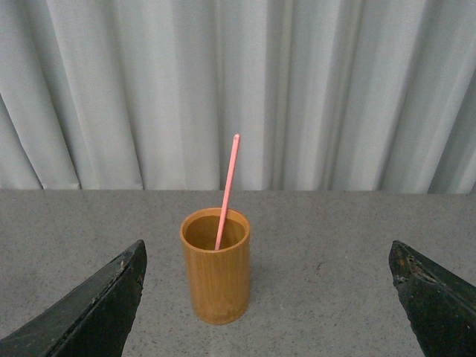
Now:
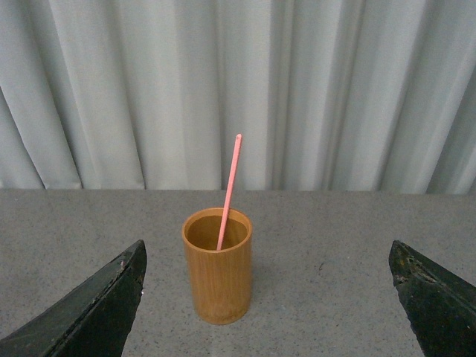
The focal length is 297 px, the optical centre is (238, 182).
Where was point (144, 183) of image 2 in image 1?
[142, 183]
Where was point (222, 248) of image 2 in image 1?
[220, 247]
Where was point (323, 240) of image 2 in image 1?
[321, 240]
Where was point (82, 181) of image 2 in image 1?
[81, 182]
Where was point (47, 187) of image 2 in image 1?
[45, 188]
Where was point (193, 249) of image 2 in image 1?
[190, 249]
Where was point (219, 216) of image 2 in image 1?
[217, 216]
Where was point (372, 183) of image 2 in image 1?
[372, 183]
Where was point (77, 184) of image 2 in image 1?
[75, 185]
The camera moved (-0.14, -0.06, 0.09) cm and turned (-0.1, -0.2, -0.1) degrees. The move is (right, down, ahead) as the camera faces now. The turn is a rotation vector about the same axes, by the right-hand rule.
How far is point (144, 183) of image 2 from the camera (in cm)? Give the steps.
Match in image 1: (142, 183)
Lens distortion: small
Corrected for the turn = (142, 183) rotated by (0.1, 0.2, 0.1) degrees = (143, 182)
Parallax in x = 143 − 144 = -1 px, too small to triangulate
Estimated depth ≈ 68.0 cm
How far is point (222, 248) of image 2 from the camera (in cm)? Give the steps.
Match in image 1: (220, 247)
Lens distortion: small
Corrected for the turn = (220, 247) rotated by (0.1, 0.2, 0.1) degrees = (221, 246)
Parallax in y = 246 − 248 = -2 px, too small to triangulate
Estimated depth ≈ 38.8 cm
